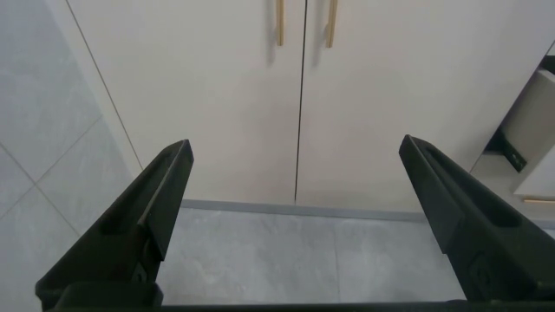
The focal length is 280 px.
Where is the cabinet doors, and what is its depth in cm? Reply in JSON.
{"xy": [373, 104], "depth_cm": 53.6}
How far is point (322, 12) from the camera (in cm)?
43.4
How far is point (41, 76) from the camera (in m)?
0.455
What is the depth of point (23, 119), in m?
0.432
